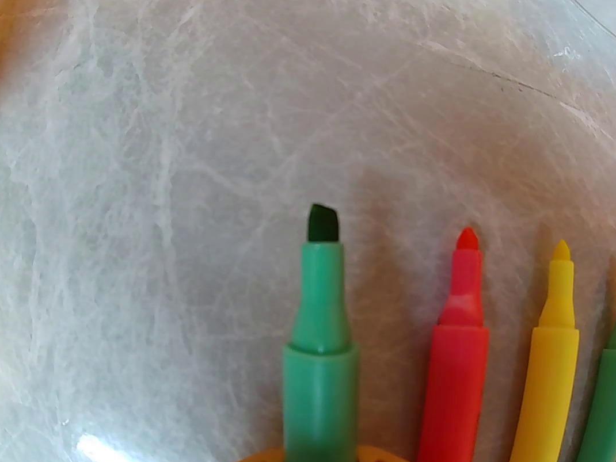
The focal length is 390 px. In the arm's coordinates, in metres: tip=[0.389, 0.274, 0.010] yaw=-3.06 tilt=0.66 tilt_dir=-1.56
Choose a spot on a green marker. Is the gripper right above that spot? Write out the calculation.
Green marker: pixel (319, 348)
Spot straight below the gripper: (319, 452)
Offset right in the image: about -0.002 m
Offset up in the image: about 0.029 m
Image right, in the arm's axes = (cos(yaw), sin(yaw)) = (cos(-3.06), sin(-3.06)) = (-0.997, -0.082)
Image up, in the arm's axes = (-sin(yaw), cos(yaw)) = (0.082, -0.997)
Move = offset right * image right + offset up * image up = -0.002 * (-0.997, -0.082) + 0.029 * (0.082, -0.997) = (0.004, -0.029) m
Goal = tip + move = (0.389, 0.274) + (0.004, -0.029) = (0.393, 0.245) m
Length of the move = sqrt(0.004^2 + (-0.029)^2) = 0.029 m
Lined up (within 0.02 m)? 0.029 >= 0.02, so no
